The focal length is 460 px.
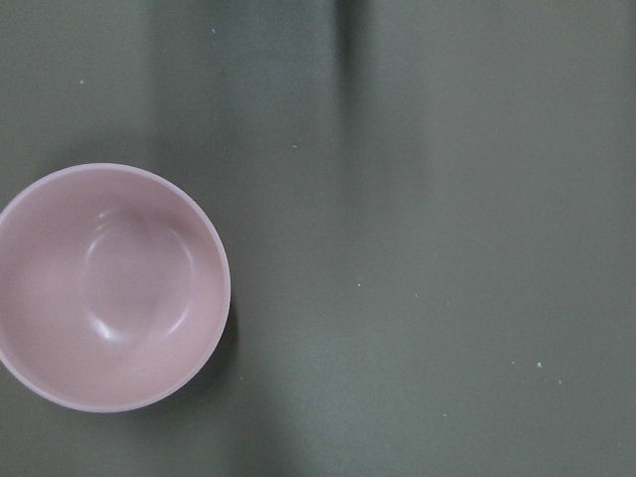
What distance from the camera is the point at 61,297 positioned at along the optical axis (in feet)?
0.893

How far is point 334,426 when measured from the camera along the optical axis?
1.010ft

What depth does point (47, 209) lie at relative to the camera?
255 millimetres

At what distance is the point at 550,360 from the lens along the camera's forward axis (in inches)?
12.42

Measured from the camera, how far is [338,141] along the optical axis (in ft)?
1.004

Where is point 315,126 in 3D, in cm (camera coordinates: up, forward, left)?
(7.3, 30.5, 0.2)

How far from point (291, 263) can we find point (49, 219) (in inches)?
5.72

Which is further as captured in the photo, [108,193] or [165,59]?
[165,59]

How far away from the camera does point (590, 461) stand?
1.042 feet

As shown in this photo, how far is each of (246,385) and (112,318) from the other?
96mm

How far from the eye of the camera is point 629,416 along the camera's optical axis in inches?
12.57

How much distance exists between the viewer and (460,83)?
30.9 cm

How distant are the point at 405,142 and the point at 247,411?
20.9 cm

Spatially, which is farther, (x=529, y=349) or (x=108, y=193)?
(x=529, y=349)

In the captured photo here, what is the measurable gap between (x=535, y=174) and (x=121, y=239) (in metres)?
0.276

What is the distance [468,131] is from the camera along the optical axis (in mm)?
310

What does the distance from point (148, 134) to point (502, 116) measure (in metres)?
0.237

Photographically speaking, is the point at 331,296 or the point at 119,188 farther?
the point at 331,296

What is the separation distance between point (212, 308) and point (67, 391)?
86 mm

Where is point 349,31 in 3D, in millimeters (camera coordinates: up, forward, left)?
(137, 305, -21)

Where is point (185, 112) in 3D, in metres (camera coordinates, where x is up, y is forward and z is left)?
(0.082, 0.301, 0.087)
